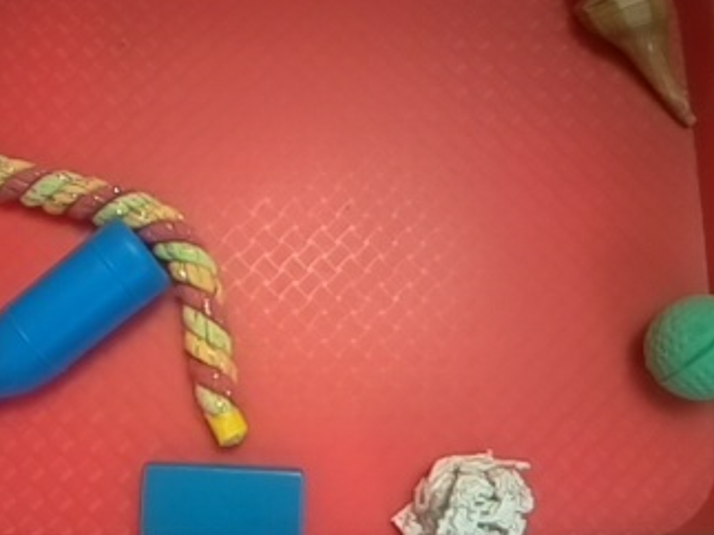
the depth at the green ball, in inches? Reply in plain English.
The green ball appears at a camera distance of 11.3 in.

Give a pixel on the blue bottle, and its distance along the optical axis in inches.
(47, 328), 9.9 in

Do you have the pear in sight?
no

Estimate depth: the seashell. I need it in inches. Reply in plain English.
In this image, the depth of the seashell is roughly 13.3 in.

